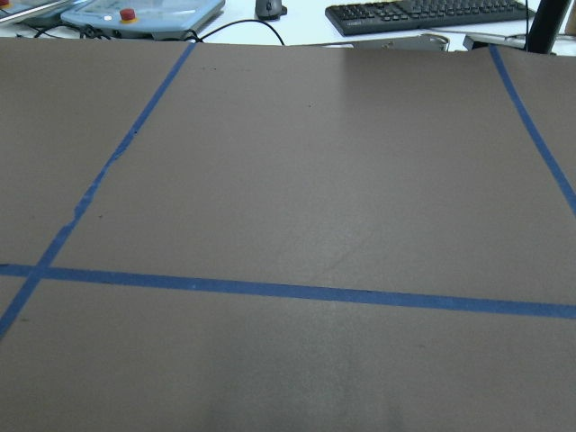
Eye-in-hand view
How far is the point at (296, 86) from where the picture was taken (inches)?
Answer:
19.2 inches
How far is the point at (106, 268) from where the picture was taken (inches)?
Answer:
11.7 inches
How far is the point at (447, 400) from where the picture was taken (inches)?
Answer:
9.0 inches
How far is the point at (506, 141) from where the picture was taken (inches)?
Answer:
16.0 inches
